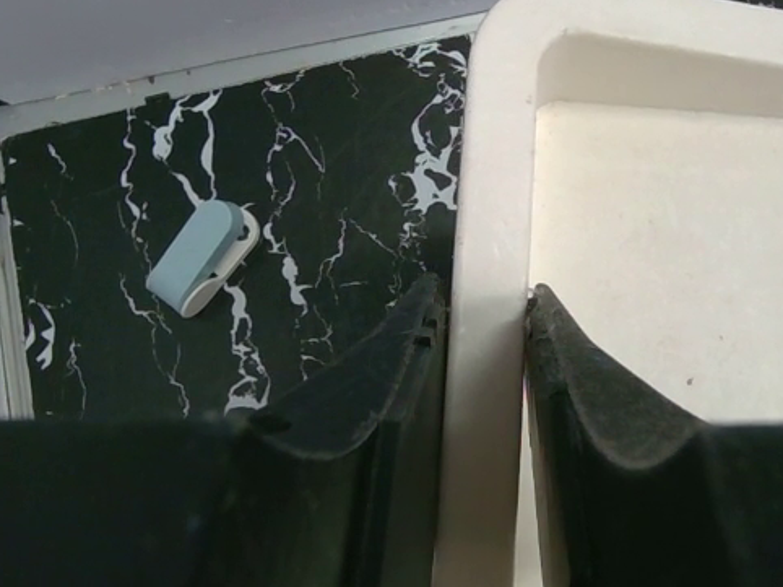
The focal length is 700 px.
How far should the jaws open to grab the small pale blue-grey clip?
[A] 7 centimeters [B] 4 centimeters
Answer: B
What length does the small pale blue-grey clip have?
[A] 6 centimeters [B] 4 centimeters
Answer: A
